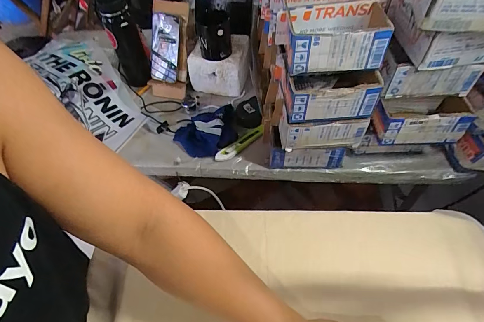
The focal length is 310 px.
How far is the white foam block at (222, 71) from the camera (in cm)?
86.7
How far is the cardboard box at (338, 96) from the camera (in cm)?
56.9
